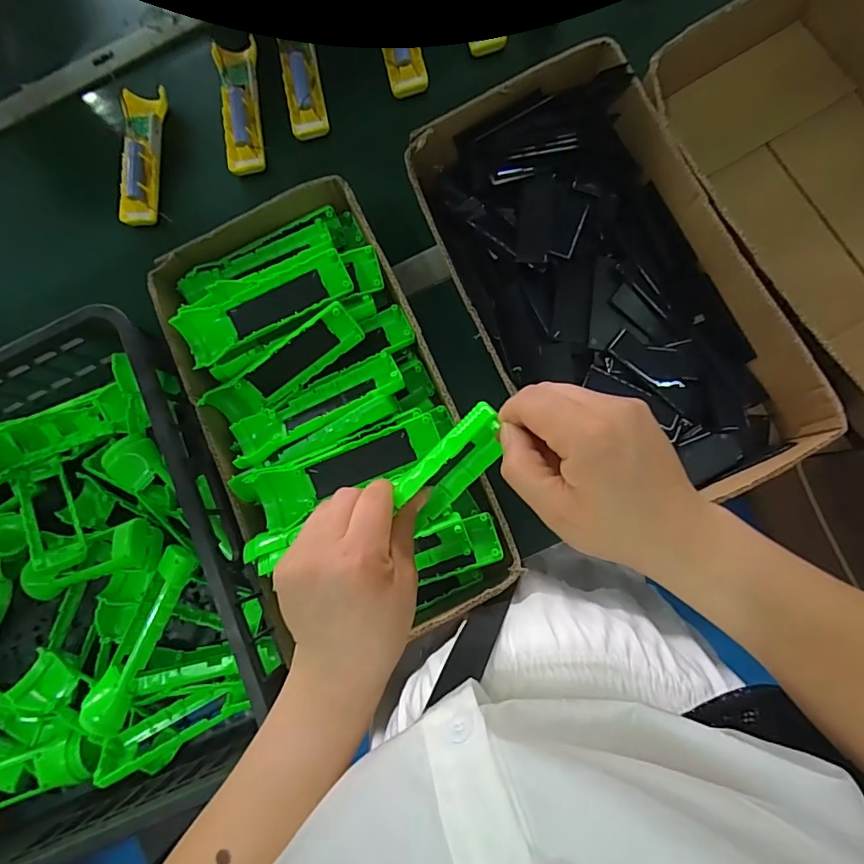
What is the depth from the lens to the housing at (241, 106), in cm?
59.5
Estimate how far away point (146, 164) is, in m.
0.590
